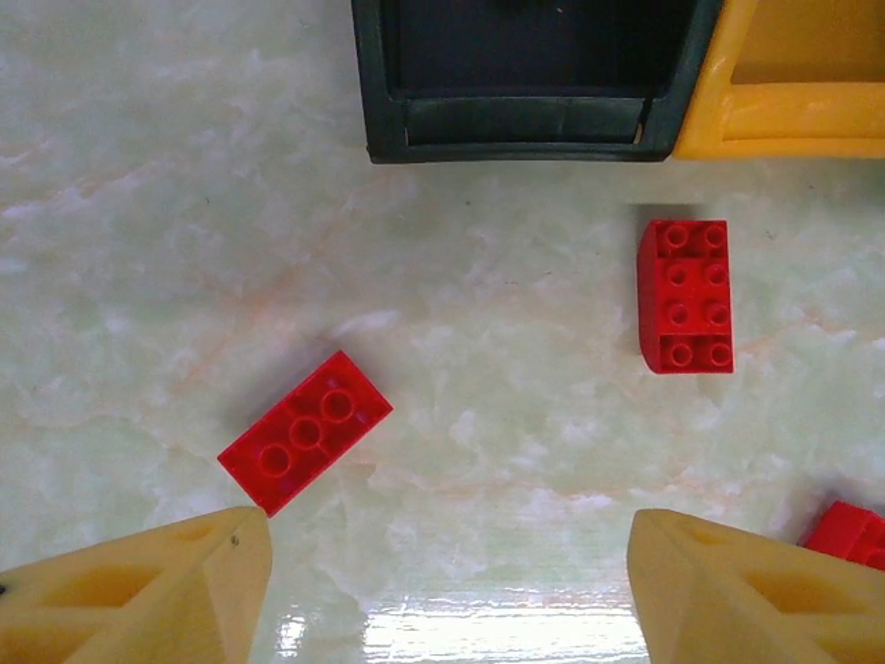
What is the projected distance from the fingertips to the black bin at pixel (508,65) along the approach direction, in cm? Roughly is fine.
20
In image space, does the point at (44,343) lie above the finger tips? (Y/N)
Y
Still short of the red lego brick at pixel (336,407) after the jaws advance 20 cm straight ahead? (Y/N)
N
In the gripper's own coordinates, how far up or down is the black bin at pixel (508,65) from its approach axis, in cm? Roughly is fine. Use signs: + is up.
6
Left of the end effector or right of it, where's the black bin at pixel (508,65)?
right
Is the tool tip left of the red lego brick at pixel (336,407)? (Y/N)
N
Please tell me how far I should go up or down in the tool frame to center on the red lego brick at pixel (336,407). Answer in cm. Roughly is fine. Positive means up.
-6
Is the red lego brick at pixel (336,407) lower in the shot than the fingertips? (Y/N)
N
